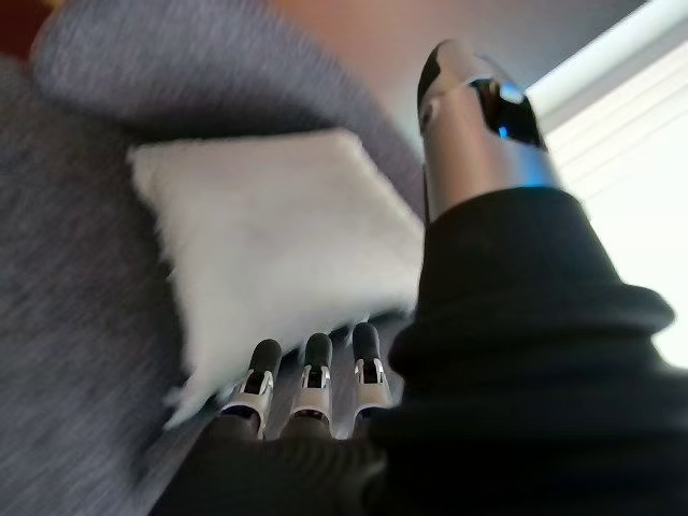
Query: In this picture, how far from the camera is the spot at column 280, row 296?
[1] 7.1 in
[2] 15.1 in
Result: 2
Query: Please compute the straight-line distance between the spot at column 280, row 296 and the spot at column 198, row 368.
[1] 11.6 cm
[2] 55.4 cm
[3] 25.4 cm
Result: 1
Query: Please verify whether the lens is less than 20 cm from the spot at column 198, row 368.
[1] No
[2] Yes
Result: 1
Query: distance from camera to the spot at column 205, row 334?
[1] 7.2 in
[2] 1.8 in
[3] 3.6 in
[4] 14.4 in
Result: 4
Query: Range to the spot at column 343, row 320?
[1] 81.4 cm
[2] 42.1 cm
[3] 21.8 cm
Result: 2
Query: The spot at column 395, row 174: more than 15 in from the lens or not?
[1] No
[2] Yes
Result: 2
